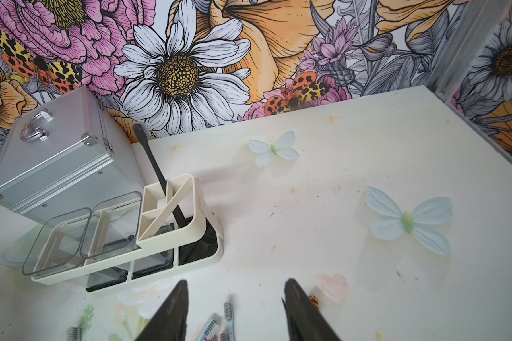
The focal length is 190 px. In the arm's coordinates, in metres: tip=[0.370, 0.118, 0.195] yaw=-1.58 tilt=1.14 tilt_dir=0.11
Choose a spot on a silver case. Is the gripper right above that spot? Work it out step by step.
Silver case: pixel (54, 175)
Spot straight below the gripper: (273, 319)
Offset right in the picture ≈ -0.303 m
Offset up in the picture ≈ 0.162 m
Picture right, in the arm's axes = (cos(yaw), sin(yaw)) = (cos(-1.58), sin(-1.58)) = (-0.009, -1.000)
Picture up, in the arm's axes = (-sin(yaw), cos(yaw)) = (1.000, -0.009)
Move = offset right · picture right + offset up · picture up = -0.303 · (-0.009, -1.000) + 0.162 · (1.000, -0.009) = (0.165, 0.302) m
Target = tip + move = (0.370, 0.118) + (0.165, 0.302) = (0.535, 0.420) m
Distance to move = √(0.165² + 0.302²) = 0.344 m
Lined up (within 0.02 m)? 0.344 ≥ 0.02, so no
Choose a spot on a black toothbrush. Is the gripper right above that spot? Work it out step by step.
Black toothbrush: pixel (175, 213)
Spot straight below the gripper: (273, 319)
Offset right in the picture ≈ -0.108 m
Offset up in the picture ≈ 0.102 m
Picture right, in the arm's axes = (cos(yaw), sin(yaw)) = (cos(-1.58), sin(-1.58)) = (-0.009, -1.000)
Picture up, in the arm's axes = (-sin(yaw), cos(yaw)) = (1.000, -0.009)
Move = offset right · picture right + offset up · picture up = -0.108 · (-0.009, -1.000) + 0.102 · (1.000, -0.009) = (0.103, 0.107) m
Target = tip + move = (0.370, 0.118) + (0.103, 0.107) = (0.473, 0.225) m
Distance to move = √(0.103² + 0.107²) = 0.149 m
Lined up (within 0.02 m)? 0.149 ≥ 0.02, so no
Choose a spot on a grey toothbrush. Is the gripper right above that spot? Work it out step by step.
Grey toothbrush: pixel (228, 311)
Spot straight below the gripper: (273, 319)
Offset right in the picture ≈ -0.057 m
Offset up in the picture ≈ 0.007 m
Picture right, in the arm's axes = (cos(yaw), sin(yaw)) = (cos(-1.58), sin(-1.58)) = (-0.009, -1.000)
Picture up, in the arm's axes = (-sin(yaw), cos(yaw)) = (1.000, -0.009)
Move = offset right · picture right + offset up · picture up = -0.057 · (-0.009, -1.000) + 0.007 · (1.000, -0.009) = (0.008, 0.057) m
Target = tip + move = (0.370, 0.118) + (0.008, 0.057) = (0.378, 0.175) m
Distance to move = √(0.008² + 0.057²) = 0.058 m
Lined up (within 0.02 m)? 0.058 ≥ 0.02, so no
